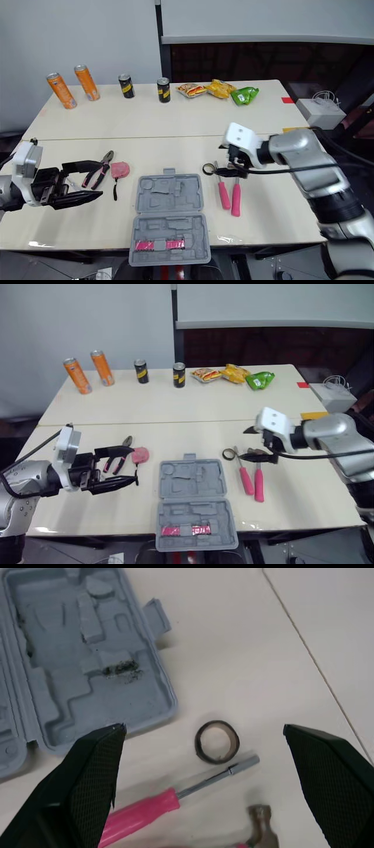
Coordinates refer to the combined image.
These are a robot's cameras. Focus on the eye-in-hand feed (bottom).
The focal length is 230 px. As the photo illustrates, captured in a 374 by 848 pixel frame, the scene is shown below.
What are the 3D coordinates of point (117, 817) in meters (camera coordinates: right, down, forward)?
(-0.056, 0.085, 0.178)

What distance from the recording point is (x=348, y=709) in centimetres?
26.6

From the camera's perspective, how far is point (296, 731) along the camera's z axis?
95mm

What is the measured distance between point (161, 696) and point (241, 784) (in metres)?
0.113

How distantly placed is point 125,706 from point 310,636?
247 mm

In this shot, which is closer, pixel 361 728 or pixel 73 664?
pixel 73 664

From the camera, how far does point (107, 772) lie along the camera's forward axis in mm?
79

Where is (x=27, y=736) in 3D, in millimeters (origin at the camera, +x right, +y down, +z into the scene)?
(-130, 22, 183)

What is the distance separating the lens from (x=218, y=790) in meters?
0.211

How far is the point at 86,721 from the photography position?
0.202 meters

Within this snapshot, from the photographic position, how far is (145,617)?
231 millimetres

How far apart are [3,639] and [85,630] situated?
6.9cm

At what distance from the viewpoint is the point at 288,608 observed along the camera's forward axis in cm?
29.9

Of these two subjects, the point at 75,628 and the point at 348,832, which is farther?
the point at 75,628

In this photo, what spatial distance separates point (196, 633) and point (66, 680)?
0.474 ft

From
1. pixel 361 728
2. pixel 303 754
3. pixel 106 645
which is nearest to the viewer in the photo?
pixel 303 754

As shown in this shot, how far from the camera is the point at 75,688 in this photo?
8.19 inches
